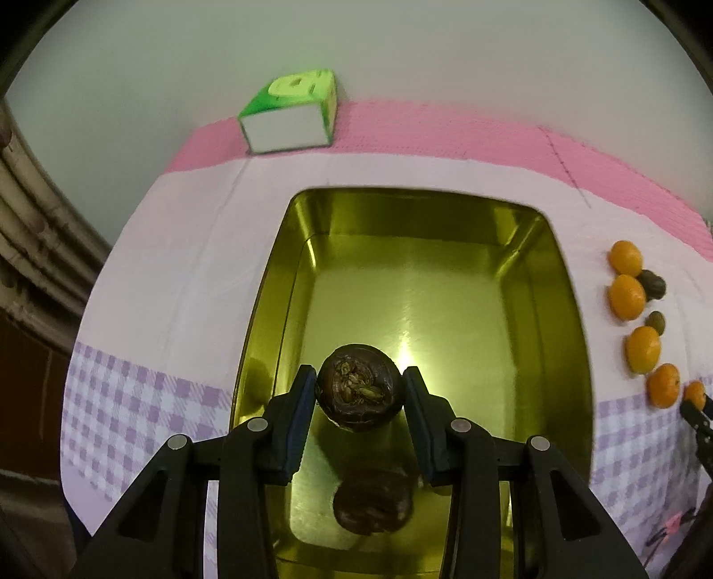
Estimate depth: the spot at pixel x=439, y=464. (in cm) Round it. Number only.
6
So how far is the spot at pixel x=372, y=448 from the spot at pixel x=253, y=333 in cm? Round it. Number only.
9
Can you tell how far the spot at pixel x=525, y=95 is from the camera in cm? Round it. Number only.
26
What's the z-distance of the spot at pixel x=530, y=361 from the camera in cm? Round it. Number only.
15
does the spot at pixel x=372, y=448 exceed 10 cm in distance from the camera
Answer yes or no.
Yes.
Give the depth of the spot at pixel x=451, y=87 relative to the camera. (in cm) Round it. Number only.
28
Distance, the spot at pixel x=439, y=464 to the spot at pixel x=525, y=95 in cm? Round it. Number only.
45
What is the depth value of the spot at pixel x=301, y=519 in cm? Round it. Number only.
12
